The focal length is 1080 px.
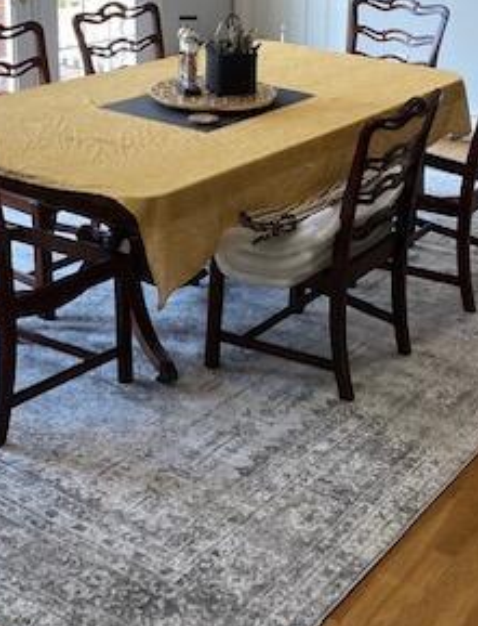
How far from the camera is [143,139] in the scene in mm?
3222

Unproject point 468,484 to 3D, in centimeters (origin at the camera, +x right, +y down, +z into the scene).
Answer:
(62, 45, 294)

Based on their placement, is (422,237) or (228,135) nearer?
(228,135)

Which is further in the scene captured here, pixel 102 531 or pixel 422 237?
pixel 422 237

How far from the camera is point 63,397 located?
3.30 meters

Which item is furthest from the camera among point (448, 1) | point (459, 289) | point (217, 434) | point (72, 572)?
point (448, 1)

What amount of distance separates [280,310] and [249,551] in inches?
50.2

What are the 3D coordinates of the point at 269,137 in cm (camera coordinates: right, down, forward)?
(9, -54, 327)

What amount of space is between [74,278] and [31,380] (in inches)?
17.9

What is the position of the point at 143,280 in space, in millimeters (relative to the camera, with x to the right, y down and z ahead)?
(-291, -103, 3370)

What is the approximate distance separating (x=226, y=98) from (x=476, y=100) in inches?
107

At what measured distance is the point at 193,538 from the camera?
269 cm

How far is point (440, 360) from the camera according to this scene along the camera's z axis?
3533 millimetres

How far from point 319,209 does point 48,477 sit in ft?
3.47

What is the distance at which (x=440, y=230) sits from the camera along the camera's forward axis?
3.92m

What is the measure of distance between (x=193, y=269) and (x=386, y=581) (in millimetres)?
938

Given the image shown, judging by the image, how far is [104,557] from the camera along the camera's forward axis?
2631 millimetres

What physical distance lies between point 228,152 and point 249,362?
740 mm

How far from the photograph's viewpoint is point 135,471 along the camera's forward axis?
2950mm

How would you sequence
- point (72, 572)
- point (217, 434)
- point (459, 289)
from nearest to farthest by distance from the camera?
point (72, 572) < point (217, 434) < point (459, 289)

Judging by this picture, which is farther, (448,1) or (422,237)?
(448,1)

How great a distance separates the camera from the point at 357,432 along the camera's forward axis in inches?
124

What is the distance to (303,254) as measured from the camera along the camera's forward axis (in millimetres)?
3177
